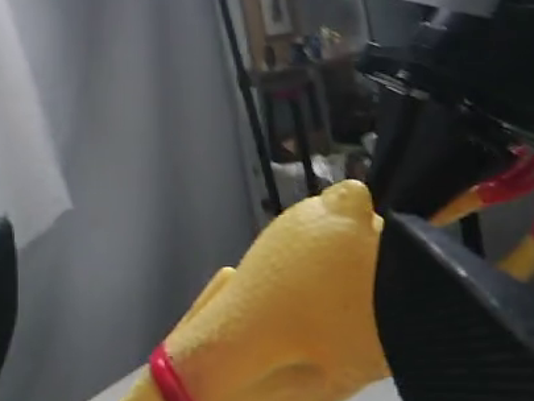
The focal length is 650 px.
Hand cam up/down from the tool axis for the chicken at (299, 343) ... down
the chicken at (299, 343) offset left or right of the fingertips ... 4 cm to the right
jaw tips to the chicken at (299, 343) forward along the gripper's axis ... 11 cm
